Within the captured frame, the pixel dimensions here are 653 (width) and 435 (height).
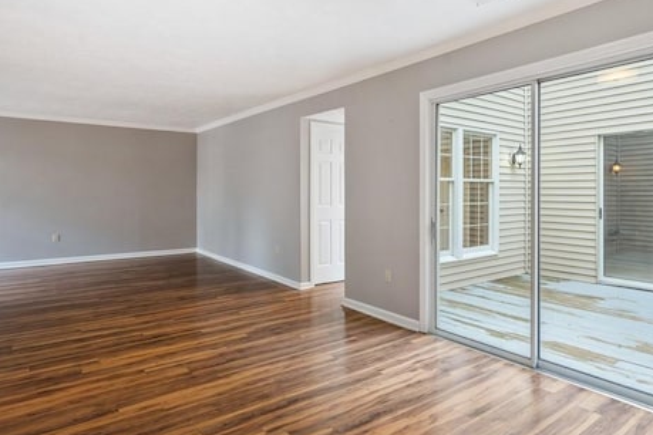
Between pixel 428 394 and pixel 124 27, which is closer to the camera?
pixel 428 394

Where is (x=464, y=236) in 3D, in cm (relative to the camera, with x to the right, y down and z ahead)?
(130, 18, 408)

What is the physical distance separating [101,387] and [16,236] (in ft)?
18.2

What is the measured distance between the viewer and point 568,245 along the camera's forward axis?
3.16 meters

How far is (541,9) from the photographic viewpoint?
2776 mm

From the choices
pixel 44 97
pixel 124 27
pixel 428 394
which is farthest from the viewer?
pixel 44 97

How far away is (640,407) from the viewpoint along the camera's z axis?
2.47 metres

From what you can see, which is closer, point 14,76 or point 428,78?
point 428,78

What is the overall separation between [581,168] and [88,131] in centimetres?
747

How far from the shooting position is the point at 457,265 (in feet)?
13.5

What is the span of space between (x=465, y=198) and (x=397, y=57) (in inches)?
56.3

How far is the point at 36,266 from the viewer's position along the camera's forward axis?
23.4ft

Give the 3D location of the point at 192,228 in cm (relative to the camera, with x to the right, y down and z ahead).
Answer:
(-259, 20, 869)

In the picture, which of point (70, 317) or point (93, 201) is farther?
point (93, 201)

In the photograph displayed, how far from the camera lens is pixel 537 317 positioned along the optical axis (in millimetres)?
3065

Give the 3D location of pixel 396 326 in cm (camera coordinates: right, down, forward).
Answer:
(64, 99, 404)

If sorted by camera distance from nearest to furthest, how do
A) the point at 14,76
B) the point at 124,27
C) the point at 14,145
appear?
the point at 124,27, the point at 14,76, the point at 14,145

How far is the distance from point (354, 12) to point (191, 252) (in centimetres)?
666

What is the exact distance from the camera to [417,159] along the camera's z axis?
3.82 m

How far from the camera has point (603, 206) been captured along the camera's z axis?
3060mm

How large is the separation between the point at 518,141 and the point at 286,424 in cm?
266

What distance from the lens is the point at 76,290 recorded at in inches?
219

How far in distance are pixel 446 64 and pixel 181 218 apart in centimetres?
640
